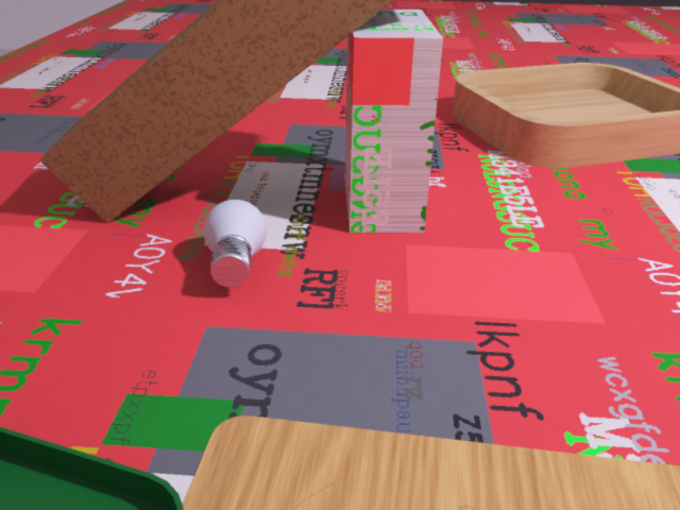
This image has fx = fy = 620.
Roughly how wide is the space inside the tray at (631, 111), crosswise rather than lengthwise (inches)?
4.6
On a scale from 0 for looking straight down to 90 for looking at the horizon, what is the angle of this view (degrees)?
59
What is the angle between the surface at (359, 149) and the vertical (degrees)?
0
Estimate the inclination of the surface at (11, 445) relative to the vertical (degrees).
0
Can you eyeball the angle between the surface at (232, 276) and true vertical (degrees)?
0
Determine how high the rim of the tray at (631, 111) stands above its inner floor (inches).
0.8
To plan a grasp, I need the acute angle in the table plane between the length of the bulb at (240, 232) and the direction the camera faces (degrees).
5
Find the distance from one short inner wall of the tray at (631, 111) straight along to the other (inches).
5.3
